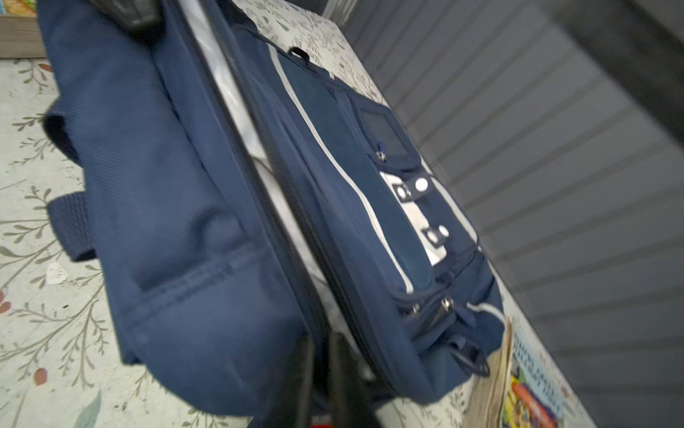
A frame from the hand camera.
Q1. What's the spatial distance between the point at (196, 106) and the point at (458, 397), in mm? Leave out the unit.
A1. 366

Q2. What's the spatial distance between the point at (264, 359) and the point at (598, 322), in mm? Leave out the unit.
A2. 573

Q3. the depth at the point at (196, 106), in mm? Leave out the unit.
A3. 96

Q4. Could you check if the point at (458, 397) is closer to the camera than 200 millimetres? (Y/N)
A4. N

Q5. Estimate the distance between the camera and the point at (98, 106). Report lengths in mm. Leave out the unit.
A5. 92

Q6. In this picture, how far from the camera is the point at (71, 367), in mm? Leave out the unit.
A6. 141

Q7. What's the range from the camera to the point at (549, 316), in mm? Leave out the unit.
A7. 483

